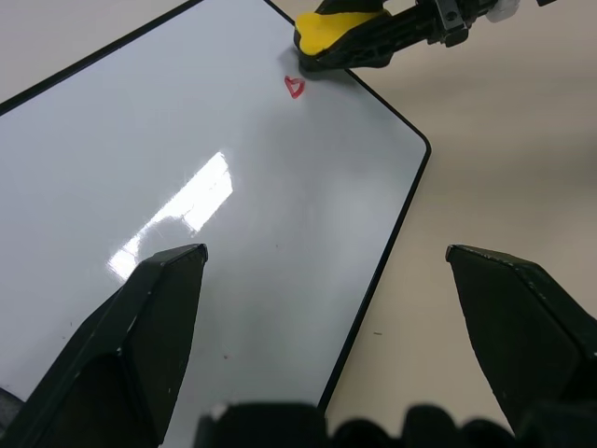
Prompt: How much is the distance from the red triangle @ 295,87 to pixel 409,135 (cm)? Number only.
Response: 9.0

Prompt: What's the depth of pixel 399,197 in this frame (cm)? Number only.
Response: 23.8

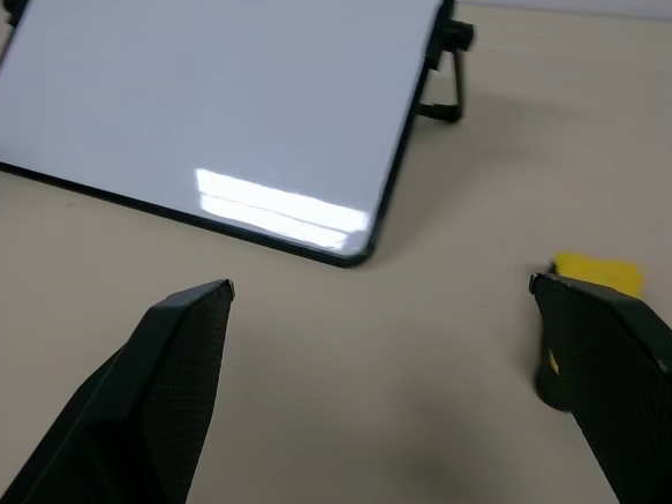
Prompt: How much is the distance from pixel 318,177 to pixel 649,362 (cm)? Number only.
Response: 17.6

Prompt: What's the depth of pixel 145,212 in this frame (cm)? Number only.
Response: 25.1

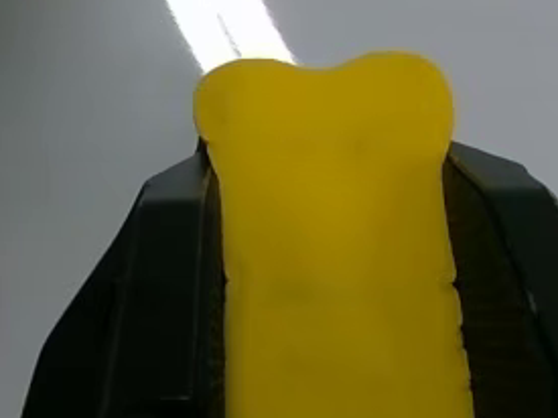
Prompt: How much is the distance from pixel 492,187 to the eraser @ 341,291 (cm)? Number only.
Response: 1.9

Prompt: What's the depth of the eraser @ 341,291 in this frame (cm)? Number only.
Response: 8.6

